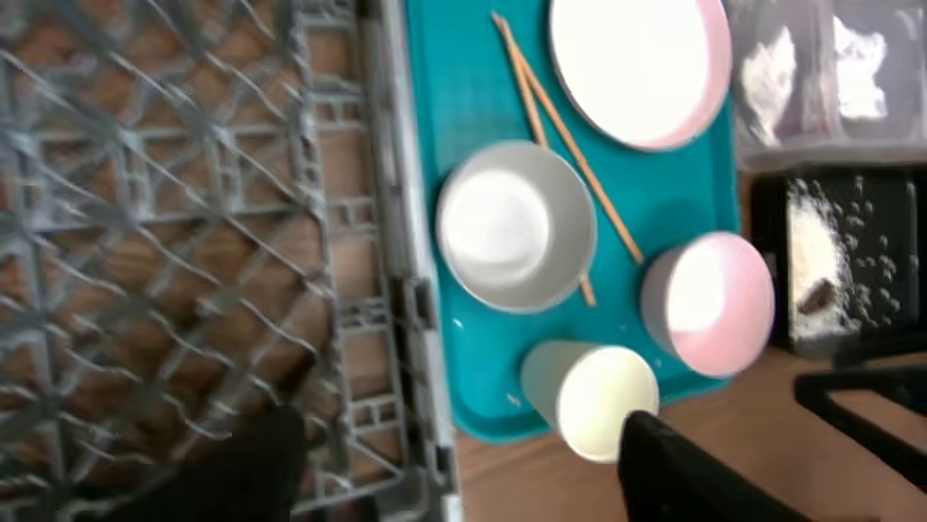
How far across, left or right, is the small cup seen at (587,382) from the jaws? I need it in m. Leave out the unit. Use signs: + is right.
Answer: 0.081
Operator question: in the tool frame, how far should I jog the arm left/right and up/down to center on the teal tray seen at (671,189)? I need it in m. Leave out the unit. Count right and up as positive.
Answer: (0.190, -0.057)
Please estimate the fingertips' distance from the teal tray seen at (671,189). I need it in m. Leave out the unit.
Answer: 0.399
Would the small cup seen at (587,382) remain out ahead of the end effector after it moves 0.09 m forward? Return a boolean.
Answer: true
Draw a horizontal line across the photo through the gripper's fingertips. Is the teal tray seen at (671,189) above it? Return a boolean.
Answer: true
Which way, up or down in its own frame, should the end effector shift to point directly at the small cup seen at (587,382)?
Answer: down
